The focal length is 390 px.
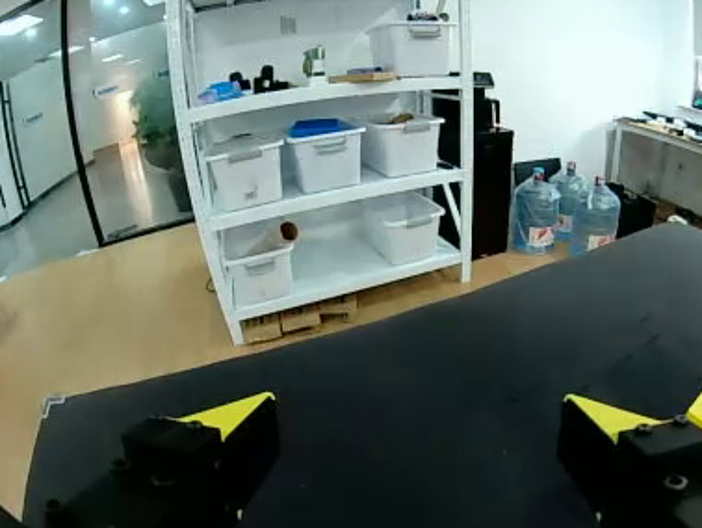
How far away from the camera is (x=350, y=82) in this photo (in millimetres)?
1343

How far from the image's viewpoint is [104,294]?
208.2cm

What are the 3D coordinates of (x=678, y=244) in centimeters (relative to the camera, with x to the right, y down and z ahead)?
(61.0, -3.5, 54.5)

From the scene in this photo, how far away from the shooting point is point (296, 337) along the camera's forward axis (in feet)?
5.298

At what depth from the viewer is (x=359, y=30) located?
162.7cm

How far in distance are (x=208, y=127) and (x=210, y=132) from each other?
0.091ft

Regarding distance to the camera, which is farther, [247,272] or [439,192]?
[439,192]

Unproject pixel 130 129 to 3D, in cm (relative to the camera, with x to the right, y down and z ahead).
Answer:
(-166.5, -95.8, 244.2)

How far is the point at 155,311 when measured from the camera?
190.0 cm

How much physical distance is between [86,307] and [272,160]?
1.586m

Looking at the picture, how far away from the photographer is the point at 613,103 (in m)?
2.124

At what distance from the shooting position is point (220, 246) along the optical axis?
60.16 inches

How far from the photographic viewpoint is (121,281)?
7.261 ft

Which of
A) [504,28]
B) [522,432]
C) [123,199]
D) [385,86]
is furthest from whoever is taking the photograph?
[123,199]

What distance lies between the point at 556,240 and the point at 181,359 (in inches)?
78.98

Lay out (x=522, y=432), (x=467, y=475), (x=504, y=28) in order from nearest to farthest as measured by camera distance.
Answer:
(x=467, y=475), (x=522, y=432), (x=504, y=28)

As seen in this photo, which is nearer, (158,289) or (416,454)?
(416,454)

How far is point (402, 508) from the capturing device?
0.254m

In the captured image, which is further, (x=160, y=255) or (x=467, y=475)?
(x=160, y=255)

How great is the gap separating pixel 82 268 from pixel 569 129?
356.0cm

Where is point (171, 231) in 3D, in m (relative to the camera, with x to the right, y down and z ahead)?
(-1.438, -0.247, 2.881)

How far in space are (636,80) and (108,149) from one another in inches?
156.14

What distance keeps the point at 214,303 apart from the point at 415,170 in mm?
1179
